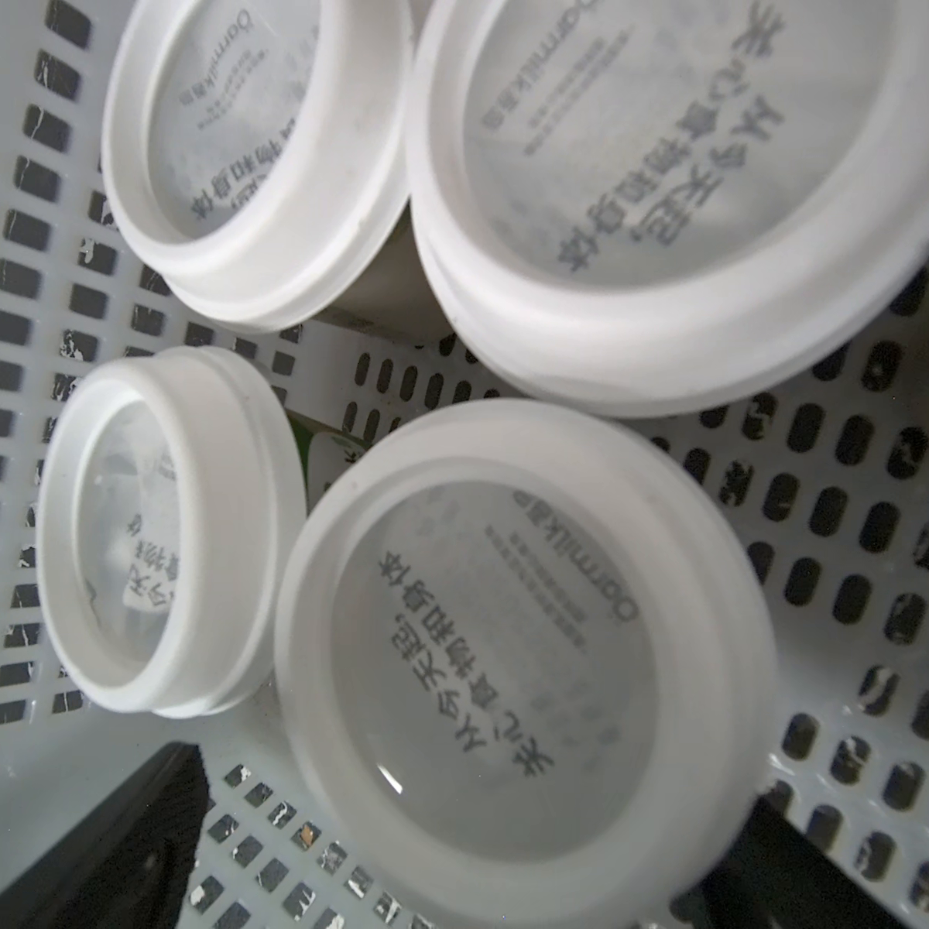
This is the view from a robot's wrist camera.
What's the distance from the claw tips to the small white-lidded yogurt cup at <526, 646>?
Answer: About 0.04 metres from the small white-lidded yogurt cup at <526, 646>.
